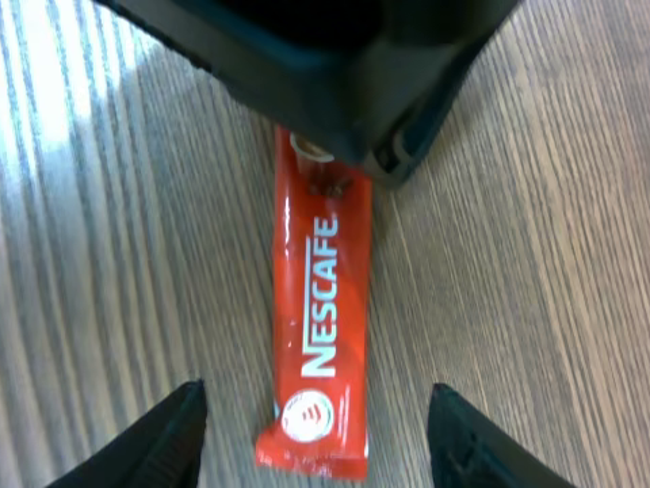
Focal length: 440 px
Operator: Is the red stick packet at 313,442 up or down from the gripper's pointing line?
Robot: Down.
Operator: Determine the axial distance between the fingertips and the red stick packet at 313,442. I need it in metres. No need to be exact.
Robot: 0.02 metres.
